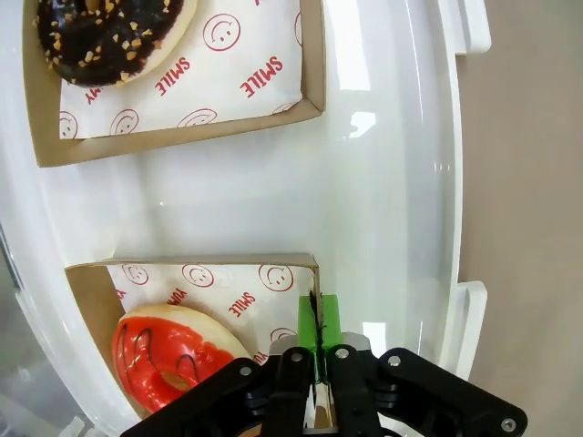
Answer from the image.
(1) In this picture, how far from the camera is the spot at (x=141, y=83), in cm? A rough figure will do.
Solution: 13 centimetres
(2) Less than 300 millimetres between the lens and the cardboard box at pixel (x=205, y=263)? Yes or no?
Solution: yes
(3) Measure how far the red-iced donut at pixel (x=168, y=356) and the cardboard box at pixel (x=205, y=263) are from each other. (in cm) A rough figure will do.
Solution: 5 centimetres
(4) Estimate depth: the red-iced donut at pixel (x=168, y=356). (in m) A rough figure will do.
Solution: 0.15 metres
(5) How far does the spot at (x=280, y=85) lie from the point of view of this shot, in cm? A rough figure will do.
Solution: 13 centimetres
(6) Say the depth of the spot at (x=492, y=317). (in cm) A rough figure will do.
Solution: 16 centimetres
